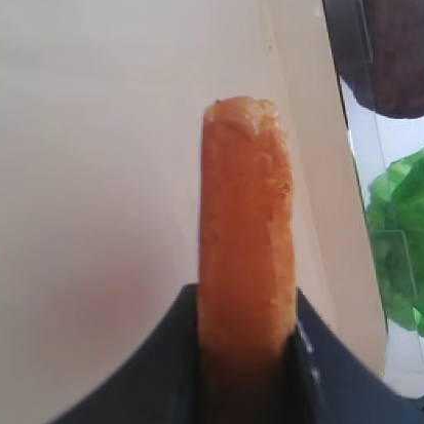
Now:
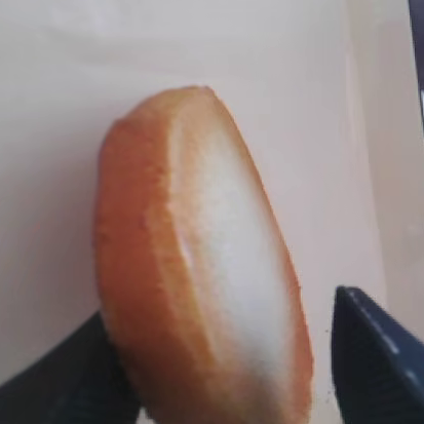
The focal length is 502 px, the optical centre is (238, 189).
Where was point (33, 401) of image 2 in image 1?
on the gripper
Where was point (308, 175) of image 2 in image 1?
hidden
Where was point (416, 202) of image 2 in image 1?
[344, 186]
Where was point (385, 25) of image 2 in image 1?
[303, 23]
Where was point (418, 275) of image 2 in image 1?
[352, 255]
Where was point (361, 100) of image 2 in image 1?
[288, 94]
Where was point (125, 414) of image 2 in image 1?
on the gripper
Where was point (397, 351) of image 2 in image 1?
on the gripper
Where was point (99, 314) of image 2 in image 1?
on the gripper
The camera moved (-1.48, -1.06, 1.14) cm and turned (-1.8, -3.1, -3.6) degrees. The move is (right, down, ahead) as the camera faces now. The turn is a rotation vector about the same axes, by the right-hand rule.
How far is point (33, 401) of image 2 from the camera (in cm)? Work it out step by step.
Same point in image 1: it moves with the camera, so can't triangulate
Depth by eye: about 7.1 cm
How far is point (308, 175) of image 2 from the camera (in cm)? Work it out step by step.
Same point in image 1: hidden, so can't triangulate
Depth by eye: about 19.8 cm
